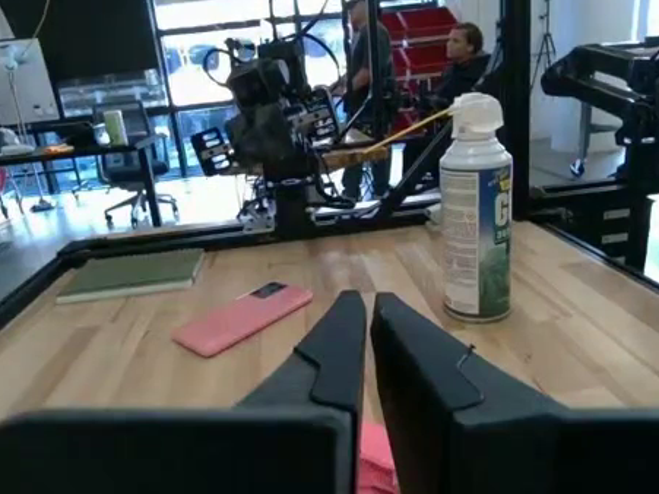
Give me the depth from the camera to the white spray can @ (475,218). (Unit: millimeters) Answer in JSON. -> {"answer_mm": 430}
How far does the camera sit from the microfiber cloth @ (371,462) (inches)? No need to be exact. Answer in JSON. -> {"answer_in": 11}
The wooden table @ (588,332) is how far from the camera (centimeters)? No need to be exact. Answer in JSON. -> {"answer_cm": 42}
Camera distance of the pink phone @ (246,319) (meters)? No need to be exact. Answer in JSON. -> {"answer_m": 0.52}
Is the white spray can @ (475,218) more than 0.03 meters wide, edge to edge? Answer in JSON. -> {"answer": true}
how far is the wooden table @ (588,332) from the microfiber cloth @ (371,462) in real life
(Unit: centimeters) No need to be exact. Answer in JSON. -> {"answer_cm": 26}
